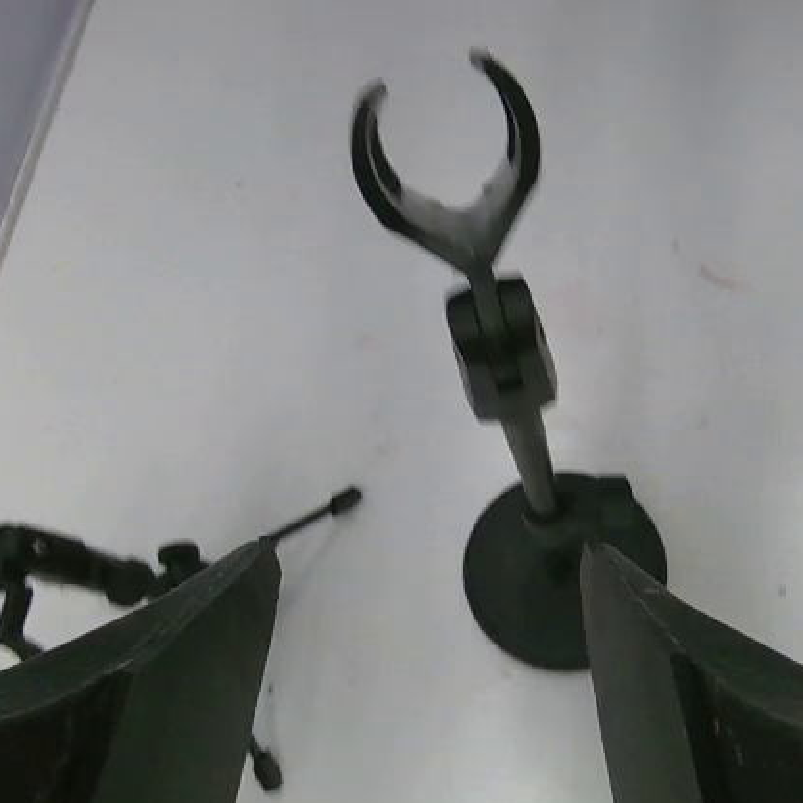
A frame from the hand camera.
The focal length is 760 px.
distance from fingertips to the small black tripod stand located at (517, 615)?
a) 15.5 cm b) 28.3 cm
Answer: b) 28.3 cm
